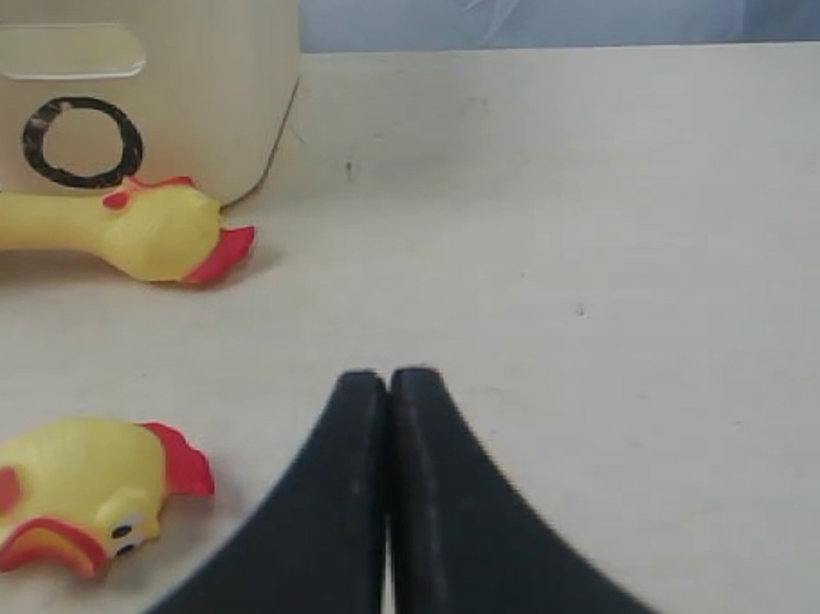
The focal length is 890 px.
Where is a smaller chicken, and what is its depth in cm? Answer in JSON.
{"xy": [72, 494], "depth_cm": 30.5}
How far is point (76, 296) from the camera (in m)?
0.449
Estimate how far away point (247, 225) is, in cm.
49.7
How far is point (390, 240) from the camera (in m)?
0.477
